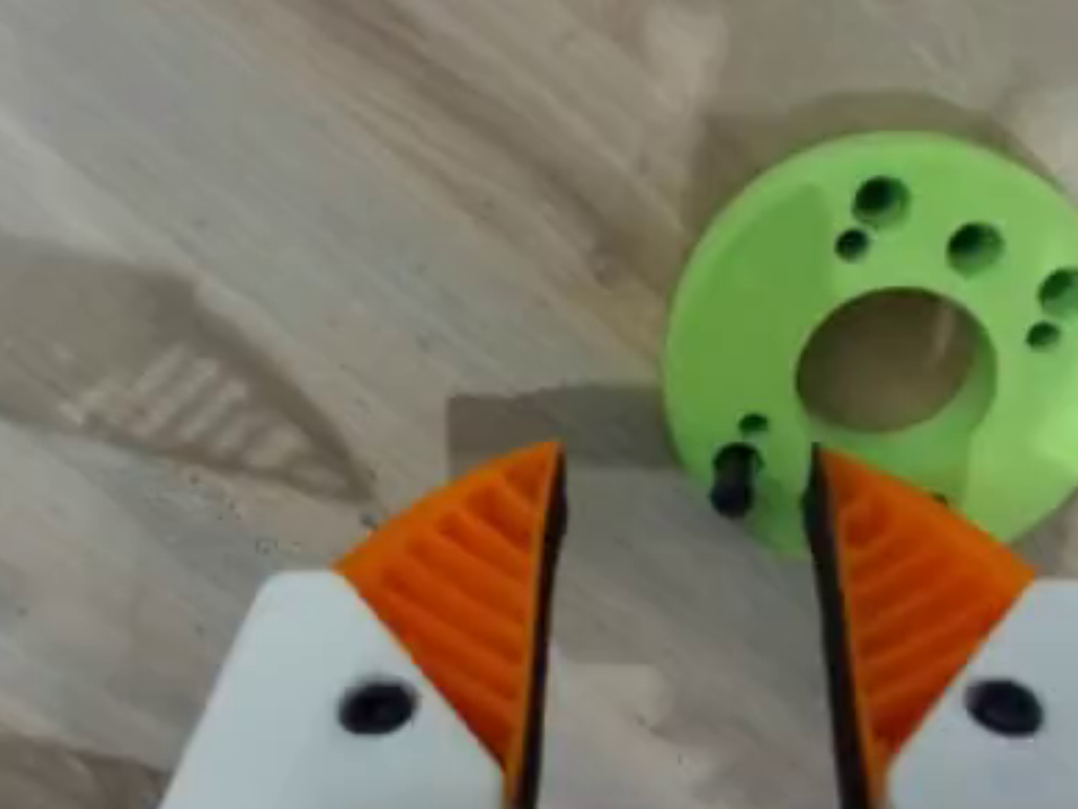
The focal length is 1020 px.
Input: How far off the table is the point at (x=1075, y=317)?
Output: 1.9 cm.
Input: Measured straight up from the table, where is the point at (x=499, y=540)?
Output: 9.8 cm.
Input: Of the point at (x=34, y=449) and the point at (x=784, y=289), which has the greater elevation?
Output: The point at (x=784, y=289).
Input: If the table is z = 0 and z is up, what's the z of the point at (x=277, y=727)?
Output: 13.1 cm.
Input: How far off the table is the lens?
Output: 20.1 cm.
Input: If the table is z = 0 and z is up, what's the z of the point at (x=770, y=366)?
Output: 2.2 cm.
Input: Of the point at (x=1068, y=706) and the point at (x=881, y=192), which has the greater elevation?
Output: The point at (x=1068, y=706).
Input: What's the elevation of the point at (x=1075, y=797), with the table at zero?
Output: 13.6 cm.
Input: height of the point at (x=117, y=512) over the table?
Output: 0.0 cm.
